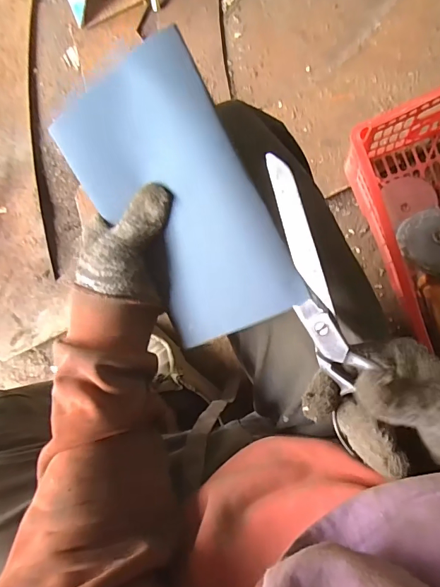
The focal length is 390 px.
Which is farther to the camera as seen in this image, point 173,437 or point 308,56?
point 308,56

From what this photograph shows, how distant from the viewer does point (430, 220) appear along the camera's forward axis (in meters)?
0.608

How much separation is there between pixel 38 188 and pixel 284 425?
64.3 centimetres

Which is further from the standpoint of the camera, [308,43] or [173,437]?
[308,43]

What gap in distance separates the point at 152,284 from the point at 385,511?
0.248 metres

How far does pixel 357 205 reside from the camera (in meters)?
0.692

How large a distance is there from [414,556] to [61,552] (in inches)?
9.16

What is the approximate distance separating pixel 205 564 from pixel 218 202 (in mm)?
278

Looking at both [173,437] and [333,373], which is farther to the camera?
[173,437]

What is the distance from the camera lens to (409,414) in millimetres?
246

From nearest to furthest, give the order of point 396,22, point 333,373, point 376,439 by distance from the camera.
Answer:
point 376,439
point 333,373
point 396,22

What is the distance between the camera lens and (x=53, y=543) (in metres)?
0.286

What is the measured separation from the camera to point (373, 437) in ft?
0.901

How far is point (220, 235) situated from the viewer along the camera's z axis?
12.42 inches

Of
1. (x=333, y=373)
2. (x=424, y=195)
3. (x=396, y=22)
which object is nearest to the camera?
(x=333, y=373)

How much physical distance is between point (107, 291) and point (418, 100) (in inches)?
19.62

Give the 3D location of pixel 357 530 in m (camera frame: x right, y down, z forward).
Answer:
(0.091, 0.157, 0.263)

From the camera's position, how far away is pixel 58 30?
0.796 m

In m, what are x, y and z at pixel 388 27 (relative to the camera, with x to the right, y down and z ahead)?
(0.303, -0.479, 0.709)

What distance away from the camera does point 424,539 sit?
217 millimetres

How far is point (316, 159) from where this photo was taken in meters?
0.694

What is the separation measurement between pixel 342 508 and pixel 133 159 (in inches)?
12.18

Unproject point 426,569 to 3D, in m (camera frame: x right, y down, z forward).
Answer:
(0.110, 0.146, 0.211)
